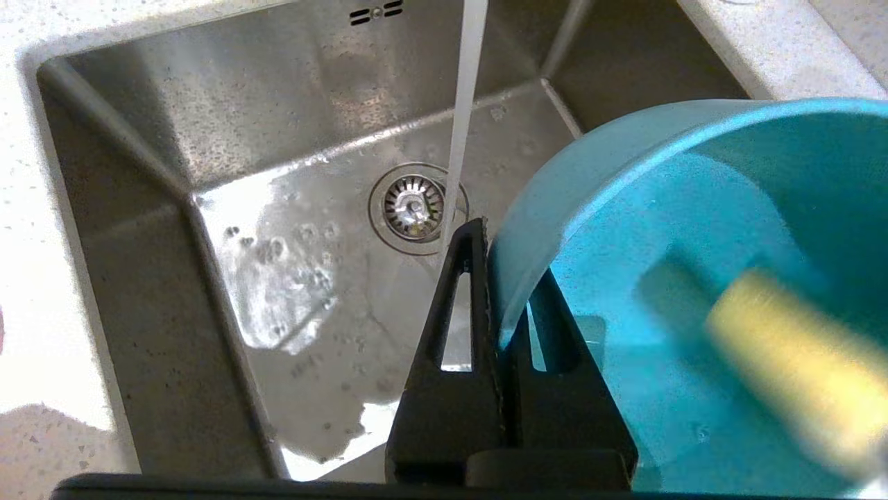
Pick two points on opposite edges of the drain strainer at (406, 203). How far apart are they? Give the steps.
Actual size ≈ 10.7 cm
Edge pixels: (403, 252), (409, 163)
Apparent size = √((409 - 403)² + (252 - 163)²) = 89 px
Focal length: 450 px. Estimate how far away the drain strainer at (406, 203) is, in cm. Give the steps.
Depth = focal length × actual size / apparent size = 450 × 10.7 / 89 = 54.1 cm
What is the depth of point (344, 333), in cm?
46.2
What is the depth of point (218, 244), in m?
0.474
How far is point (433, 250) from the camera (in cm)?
50.3
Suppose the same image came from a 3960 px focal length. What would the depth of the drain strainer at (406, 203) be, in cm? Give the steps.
Depth = focal length × actual size / apparent size = 3960 × 10.7 / 89 = 476.1 cm
